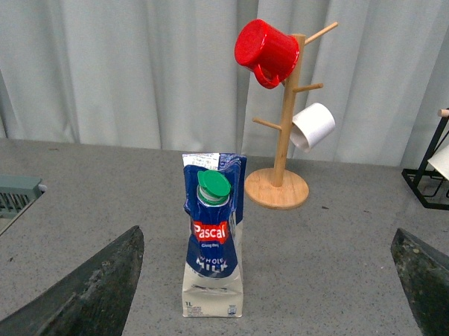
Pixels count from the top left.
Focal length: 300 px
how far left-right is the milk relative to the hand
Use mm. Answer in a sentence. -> The horizontal offset in the image from the tool tip to the milk is 31 mm to the left.
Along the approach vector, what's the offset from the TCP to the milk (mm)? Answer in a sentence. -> The milk lies ahead of the gripper tips, along the gripper axis, by 132 mm.
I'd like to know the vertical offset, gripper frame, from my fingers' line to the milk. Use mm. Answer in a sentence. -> For the arm to point straight at the milk, its up/down shift in the gripper's own frame is 113 mm down.
